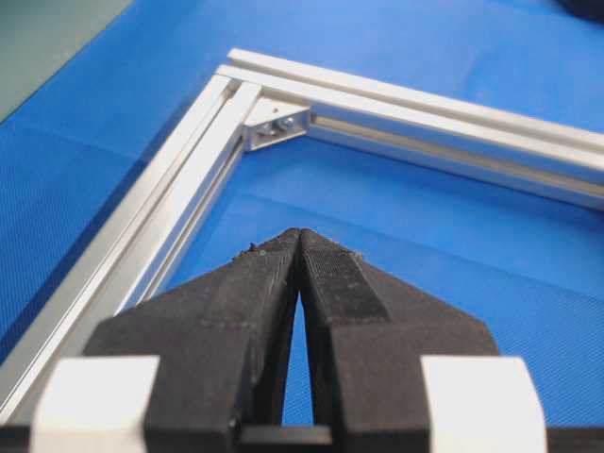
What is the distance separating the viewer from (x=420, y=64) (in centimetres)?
40.4

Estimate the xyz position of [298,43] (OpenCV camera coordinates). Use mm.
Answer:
(5, -123, 412)

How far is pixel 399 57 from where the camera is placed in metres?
0.41

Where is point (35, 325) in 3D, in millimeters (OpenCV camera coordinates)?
(-94, 38, 221)

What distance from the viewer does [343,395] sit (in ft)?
0.21

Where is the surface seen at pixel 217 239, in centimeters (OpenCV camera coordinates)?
(-3.6, 0.8, 29.0)

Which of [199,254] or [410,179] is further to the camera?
[410,179]

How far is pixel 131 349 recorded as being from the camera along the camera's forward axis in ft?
0.24

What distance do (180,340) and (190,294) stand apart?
0.062 feet

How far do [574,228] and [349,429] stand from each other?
0.29 metres

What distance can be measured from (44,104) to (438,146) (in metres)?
0.23

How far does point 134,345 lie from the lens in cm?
7.3

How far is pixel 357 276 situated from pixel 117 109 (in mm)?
285

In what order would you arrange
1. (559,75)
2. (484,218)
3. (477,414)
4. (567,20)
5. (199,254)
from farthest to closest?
(567,20), (559,75), (484,218), (199,254), (477,414)

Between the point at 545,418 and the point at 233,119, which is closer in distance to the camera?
the point at 545,418

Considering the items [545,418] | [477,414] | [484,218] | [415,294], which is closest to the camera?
[477,414]

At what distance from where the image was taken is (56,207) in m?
0.30

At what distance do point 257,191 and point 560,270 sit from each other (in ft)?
0.51

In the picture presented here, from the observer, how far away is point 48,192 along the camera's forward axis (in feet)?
1.00

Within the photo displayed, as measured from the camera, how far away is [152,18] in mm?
423

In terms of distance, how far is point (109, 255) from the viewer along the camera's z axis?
0.810 ft

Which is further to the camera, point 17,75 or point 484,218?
point 17,75

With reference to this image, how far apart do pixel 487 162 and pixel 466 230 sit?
4.5 cm
